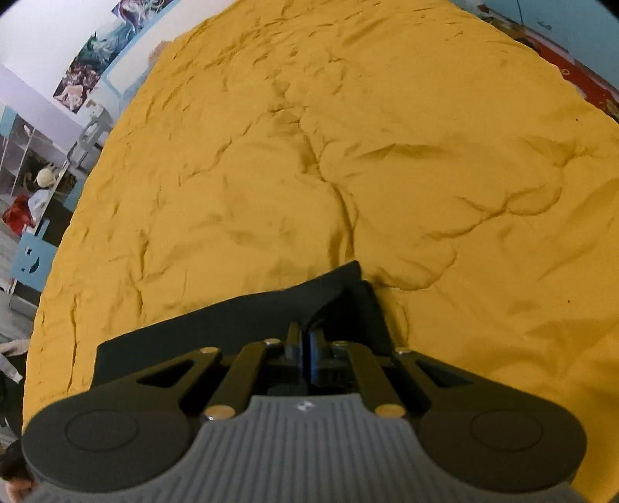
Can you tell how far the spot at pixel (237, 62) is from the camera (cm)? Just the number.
69.0

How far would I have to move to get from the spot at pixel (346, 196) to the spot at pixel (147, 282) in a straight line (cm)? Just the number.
31.9

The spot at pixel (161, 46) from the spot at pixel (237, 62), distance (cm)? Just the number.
100.4

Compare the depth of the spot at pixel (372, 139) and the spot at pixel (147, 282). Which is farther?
spot at pixel (147, 282)

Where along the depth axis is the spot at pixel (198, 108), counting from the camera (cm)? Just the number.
65.9

